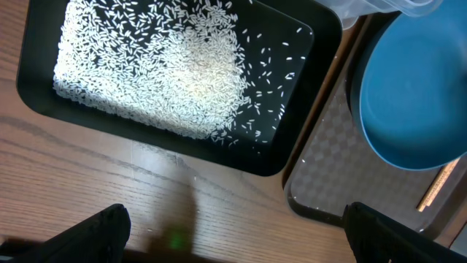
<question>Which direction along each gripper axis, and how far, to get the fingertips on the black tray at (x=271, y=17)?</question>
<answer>Right 4.0 centimetres; up 7.0 centimetres; forward 21.7 centimetres.</answer>
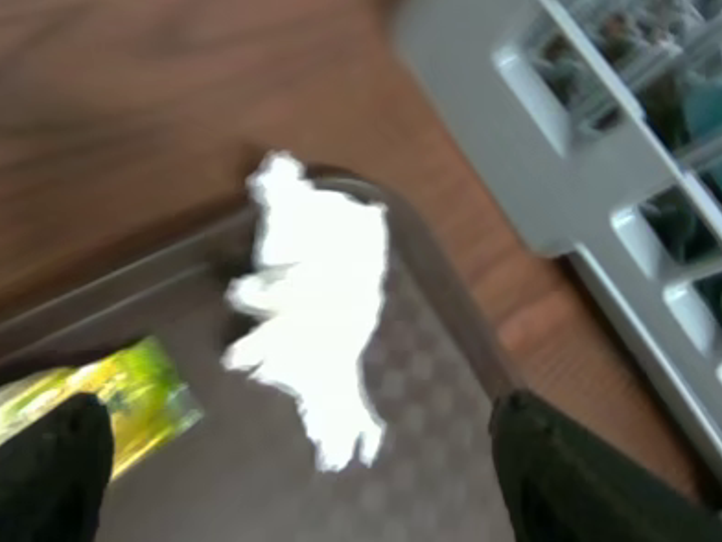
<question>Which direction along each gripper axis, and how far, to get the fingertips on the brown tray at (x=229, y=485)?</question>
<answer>Left 2.9 centimetres; down 14.7 centimetres; forward 10.8 centimetres.</answer>
